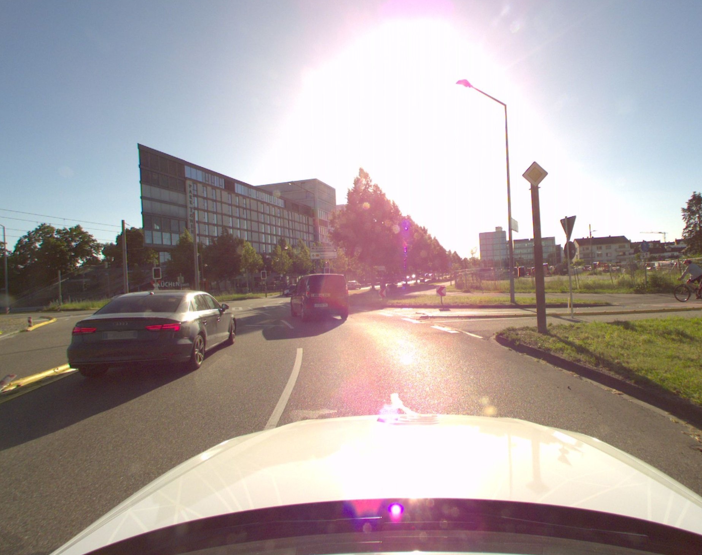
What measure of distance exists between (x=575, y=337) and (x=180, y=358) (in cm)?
733

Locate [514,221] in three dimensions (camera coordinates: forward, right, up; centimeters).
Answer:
(1696, 798, 270)

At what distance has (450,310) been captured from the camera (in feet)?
54.1

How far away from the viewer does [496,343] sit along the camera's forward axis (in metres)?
7.89

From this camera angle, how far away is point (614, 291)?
19.2 m

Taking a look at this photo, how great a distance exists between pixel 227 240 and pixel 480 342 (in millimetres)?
72280

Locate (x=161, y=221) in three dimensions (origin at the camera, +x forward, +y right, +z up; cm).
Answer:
(8052, -3723, 1119)

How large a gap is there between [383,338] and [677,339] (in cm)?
599

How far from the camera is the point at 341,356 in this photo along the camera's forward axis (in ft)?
24.1

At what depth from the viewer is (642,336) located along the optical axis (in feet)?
20.5

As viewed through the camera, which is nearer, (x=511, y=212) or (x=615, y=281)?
(x=511, y=212)

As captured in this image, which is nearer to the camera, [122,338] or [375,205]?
[122,338]

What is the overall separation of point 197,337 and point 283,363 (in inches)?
62.1

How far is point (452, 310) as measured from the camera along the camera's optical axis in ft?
54.0

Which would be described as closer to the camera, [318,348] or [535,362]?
[535,362]

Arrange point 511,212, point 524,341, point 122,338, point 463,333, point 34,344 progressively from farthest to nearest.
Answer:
point 511,212 → point 34,344 → point 463,333 → point 524,341 → point 122,338

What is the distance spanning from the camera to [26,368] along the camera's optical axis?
7986 millimetres

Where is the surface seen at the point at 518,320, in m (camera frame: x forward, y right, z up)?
(11.34, 5.47, -1.37)

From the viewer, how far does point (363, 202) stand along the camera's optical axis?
1691 inches

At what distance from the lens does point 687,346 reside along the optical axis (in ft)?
17.1

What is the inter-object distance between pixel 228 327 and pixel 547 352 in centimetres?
694

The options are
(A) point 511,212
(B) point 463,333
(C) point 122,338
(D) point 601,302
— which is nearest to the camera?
(C) point 122,338

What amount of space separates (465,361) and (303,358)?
313cm
